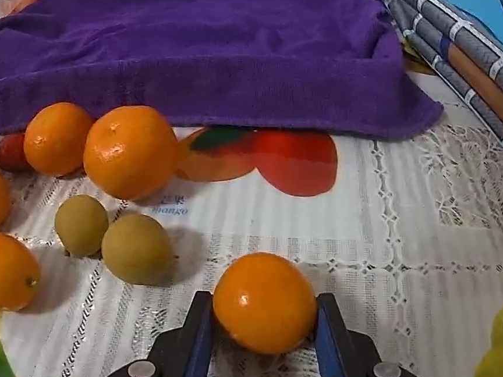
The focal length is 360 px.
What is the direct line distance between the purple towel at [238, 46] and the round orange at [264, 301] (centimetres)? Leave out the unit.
20.3

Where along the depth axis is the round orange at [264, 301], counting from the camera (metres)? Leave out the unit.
0.104

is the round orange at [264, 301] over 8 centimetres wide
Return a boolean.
false

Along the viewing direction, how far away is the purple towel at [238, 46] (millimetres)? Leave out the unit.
242

